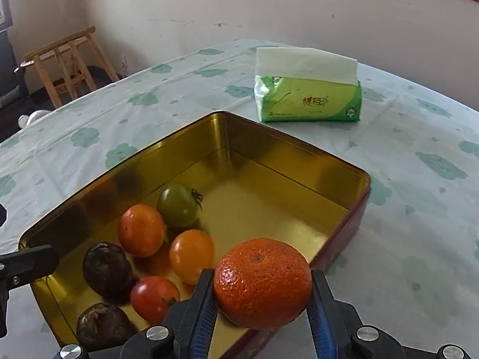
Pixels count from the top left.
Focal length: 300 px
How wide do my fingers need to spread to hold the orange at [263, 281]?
~3.6 centimeters

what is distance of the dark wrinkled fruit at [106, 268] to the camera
~18.6 centimeters

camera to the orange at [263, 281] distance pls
~10.0 centimeters

